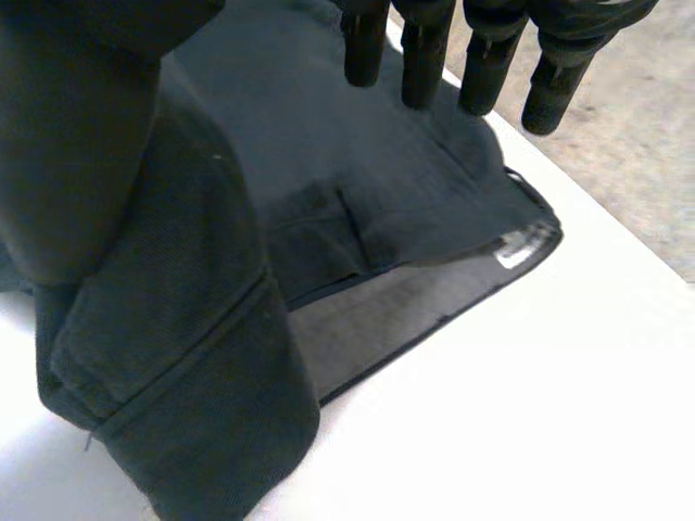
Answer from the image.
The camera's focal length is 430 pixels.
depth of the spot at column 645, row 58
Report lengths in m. 0.496
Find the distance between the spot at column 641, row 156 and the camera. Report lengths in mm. 529
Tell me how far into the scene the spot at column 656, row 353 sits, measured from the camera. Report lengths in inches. 14.0
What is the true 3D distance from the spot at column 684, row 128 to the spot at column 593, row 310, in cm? 31.2
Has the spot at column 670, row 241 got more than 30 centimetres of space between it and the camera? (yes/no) Yes
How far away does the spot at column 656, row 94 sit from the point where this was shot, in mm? 501
